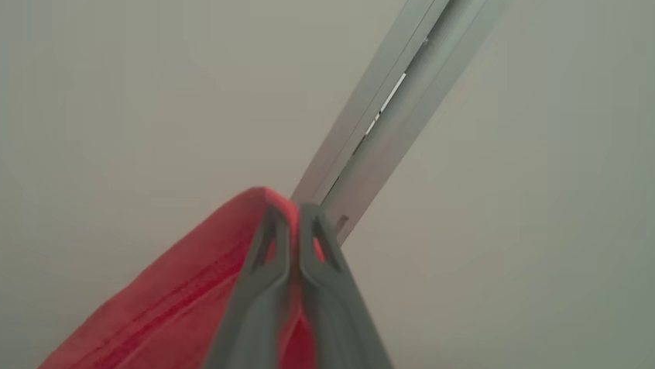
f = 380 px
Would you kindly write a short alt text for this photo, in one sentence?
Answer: A grey gripper with a piece of red fabric in front of pale surfaces divided by a diagonal grey strip.
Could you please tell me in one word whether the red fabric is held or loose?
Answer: Held
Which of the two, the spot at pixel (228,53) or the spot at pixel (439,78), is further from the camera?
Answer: spot at pixel (439,78)
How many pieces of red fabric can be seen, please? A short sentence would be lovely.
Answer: There is one piece of red fabric.
